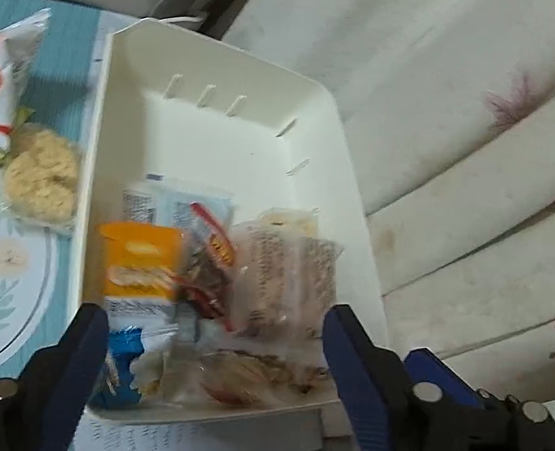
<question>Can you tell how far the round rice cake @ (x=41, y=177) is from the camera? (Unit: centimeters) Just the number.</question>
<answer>24.5</answer>
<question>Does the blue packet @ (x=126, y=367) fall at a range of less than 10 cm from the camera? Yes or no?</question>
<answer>no</answer>
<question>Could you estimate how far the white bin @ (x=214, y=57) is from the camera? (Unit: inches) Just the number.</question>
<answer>13.9</answer>
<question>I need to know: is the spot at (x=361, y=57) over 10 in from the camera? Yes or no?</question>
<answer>yes</answer>
